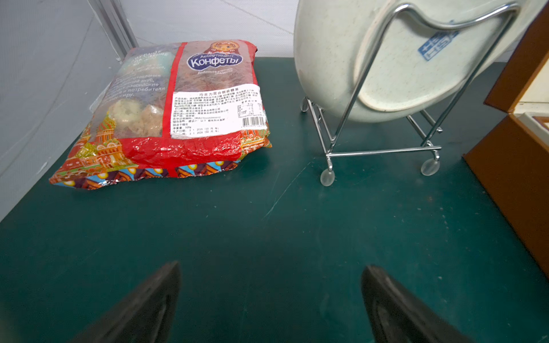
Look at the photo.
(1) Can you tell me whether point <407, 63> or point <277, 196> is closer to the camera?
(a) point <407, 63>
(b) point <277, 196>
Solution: (a)
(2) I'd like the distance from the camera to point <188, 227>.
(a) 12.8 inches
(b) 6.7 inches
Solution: (b)
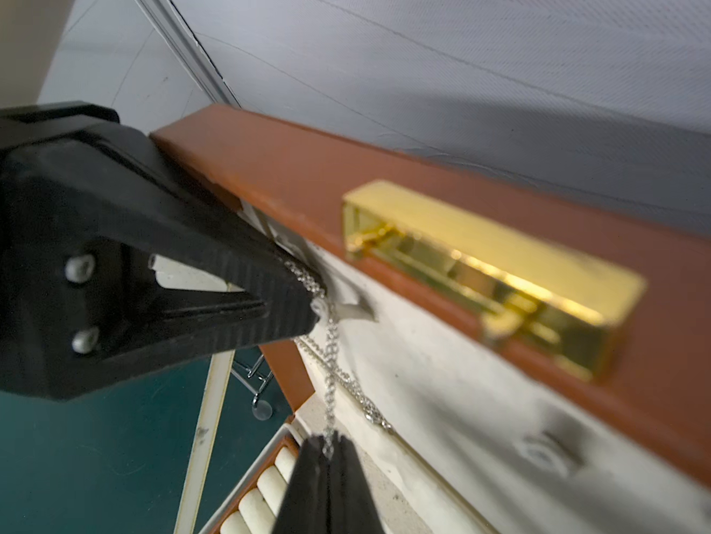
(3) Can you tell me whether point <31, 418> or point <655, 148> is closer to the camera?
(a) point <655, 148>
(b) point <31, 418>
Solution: (a)
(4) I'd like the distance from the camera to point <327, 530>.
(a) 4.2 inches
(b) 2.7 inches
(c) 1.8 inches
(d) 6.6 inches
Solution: (b)
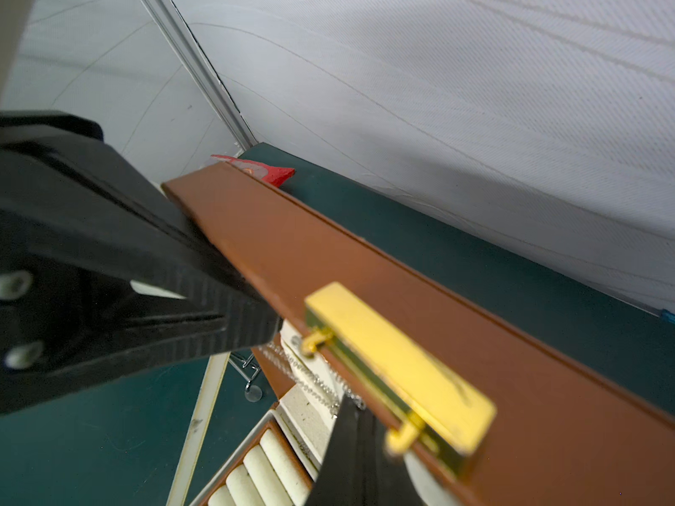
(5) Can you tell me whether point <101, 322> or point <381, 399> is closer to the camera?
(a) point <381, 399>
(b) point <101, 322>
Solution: (a)
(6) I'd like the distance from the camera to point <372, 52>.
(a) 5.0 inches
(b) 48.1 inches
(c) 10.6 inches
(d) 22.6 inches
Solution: (c)
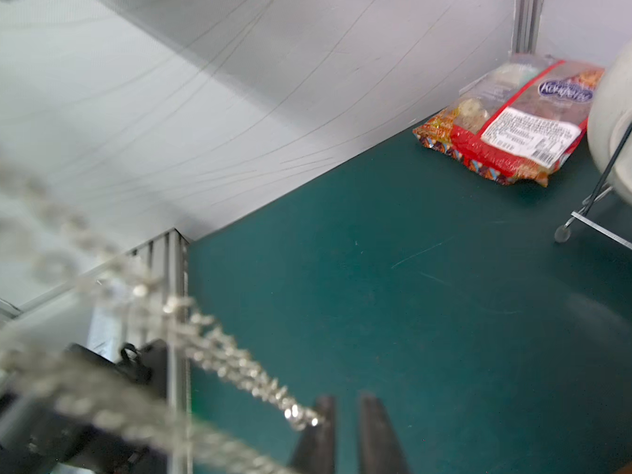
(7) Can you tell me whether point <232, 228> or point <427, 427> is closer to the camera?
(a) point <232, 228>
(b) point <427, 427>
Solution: (b)
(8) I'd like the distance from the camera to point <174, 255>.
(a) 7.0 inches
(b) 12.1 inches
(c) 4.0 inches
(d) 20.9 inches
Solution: (d)
